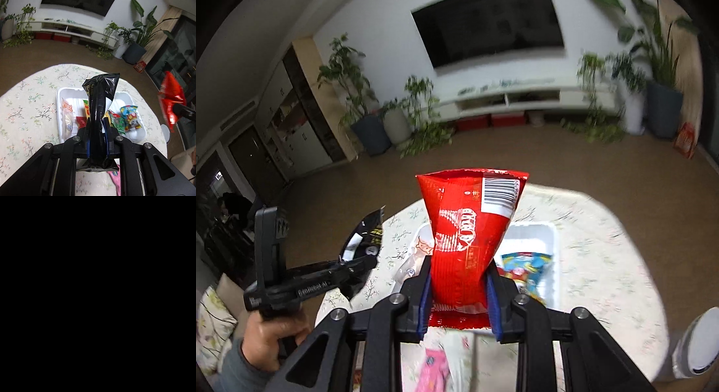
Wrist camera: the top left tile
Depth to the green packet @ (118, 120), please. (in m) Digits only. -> 0.293
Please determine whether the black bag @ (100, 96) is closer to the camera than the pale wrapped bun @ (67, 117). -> Yes.
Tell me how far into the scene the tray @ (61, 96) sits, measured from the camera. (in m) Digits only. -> 0.251
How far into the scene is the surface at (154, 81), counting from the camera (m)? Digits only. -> 2.259
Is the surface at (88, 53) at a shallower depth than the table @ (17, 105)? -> No.
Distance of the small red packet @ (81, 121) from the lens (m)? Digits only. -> 0.244
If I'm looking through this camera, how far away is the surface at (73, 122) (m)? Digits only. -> 0.244
